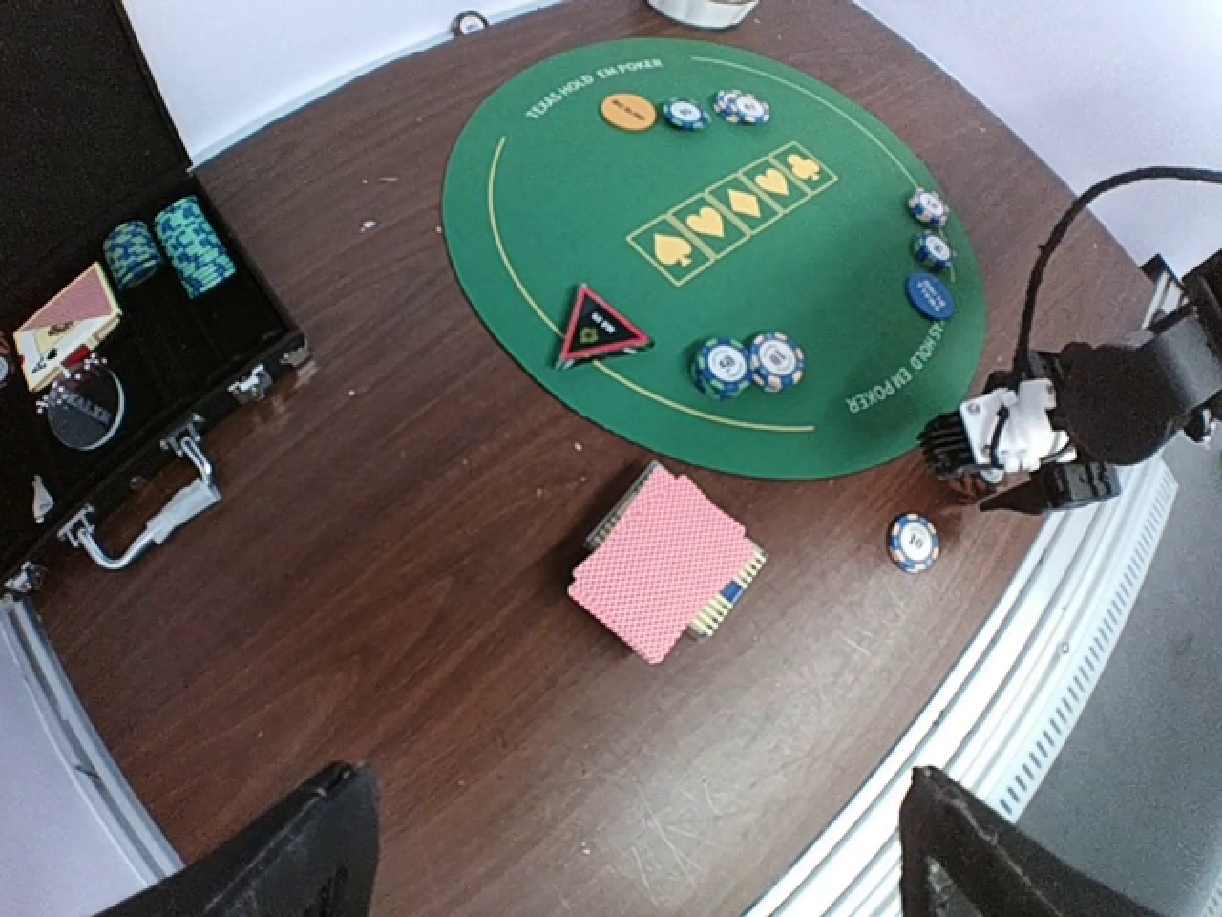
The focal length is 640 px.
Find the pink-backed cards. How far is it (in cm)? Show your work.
Position in the image: (665, 560)
Edge pixels: (608, 628), (713, 503)
Span in the image = √((713 − 608)² + (628 − 503)²) = 163 px
True span ≈ 9.3 cm
Depth = focal length × true span ÷ span in the image = 640 × 9.3 ÷ 163 = 36.5 cm
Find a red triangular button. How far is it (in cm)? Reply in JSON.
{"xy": [600, 327], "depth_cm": 42.2}
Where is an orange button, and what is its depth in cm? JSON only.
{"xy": [627, 109], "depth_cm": 51.0}
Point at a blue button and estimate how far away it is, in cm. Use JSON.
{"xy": [930, 293], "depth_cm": 50.1}
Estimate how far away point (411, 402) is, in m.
0.394
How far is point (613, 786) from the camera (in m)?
0.342
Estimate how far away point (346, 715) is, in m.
0.328
